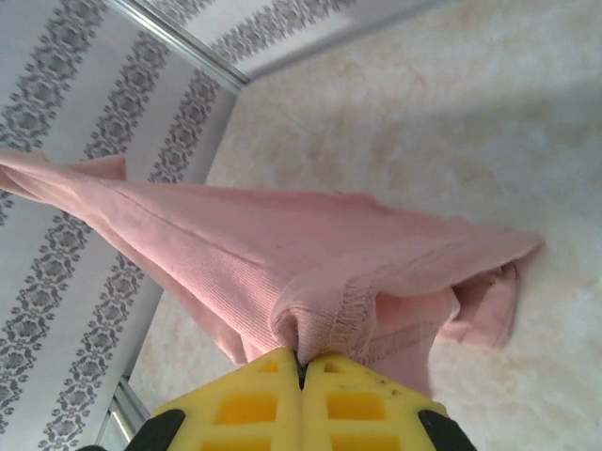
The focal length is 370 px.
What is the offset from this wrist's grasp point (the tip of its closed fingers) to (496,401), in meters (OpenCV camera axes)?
(0.152, 0.099, 0.193)

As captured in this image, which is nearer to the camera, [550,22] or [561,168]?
[561,168]

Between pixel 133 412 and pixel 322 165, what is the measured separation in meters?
0.587

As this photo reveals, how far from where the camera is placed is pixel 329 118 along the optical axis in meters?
0.577

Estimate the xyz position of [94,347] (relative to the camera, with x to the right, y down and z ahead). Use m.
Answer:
(-0.425, 0.242, 0.754)

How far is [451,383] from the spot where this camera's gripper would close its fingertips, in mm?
273

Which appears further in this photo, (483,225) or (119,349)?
(119,349)

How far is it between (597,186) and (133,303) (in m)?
0.810

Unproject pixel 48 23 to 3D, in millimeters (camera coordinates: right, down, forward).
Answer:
(-458, -373, 664)

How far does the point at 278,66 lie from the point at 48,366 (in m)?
0.756

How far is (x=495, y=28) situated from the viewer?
0.412 metres

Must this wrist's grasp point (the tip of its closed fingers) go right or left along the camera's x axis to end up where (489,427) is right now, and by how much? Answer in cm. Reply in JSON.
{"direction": "right", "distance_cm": 14.5}

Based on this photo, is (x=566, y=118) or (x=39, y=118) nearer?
(x=566, y=118)

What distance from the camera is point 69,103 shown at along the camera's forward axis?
69.5 centimetres

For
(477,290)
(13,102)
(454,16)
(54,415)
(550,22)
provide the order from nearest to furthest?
(477,290) → (550,22) → (454,16) → (13,102) → (54,415)

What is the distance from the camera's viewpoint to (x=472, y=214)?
13.98 inches

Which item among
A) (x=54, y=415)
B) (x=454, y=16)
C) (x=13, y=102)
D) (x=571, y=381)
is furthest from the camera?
(x=54, y=415)

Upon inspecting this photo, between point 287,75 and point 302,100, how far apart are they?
11.0 centimetres

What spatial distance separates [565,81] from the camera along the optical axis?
33.5 centimetres

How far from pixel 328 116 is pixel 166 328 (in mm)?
502

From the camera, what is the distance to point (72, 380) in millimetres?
734

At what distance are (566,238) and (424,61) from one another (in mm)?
292

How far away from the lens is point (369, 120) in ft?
1.673

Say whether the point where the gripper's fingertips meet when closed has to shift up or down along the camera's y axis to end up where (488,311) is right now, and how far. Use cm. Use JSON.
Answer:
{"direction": "down", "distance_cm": 3.1}

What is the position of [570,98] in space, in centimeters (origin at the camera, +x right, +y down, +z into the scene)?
(24.1, -11.8, 32.7)

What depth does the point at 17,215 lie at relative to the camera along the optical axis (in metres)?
0.657

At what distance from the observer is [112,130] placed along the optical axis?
29.40 inches
